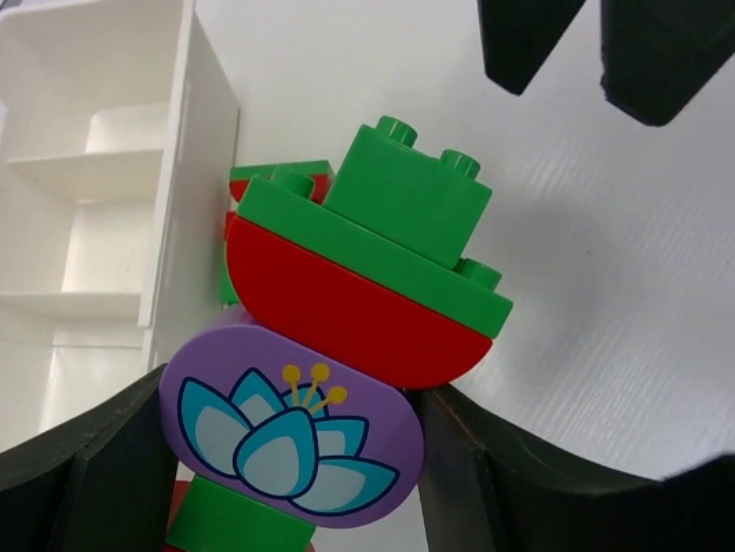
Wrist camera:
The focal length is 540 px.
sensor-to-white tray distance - 15.2 in
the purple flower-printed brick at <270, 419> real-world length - 2.5 in
